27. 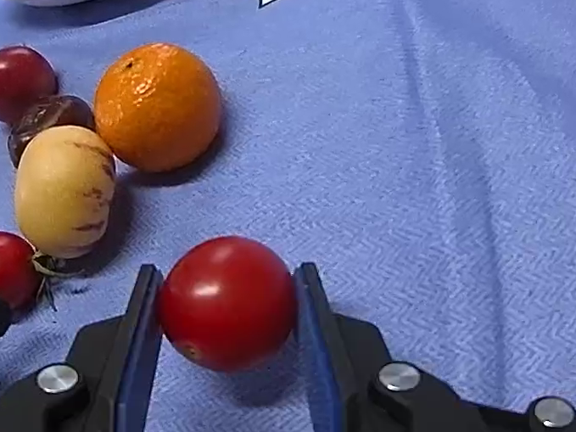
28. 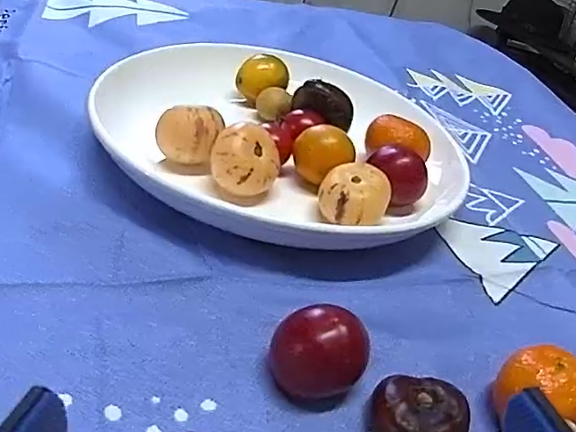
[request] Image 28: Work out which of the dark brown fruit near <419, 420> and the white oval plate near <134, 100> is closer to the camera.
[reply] the dark brown fruit
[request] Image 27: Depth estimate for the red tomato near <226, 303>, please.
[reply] 0.105 meters
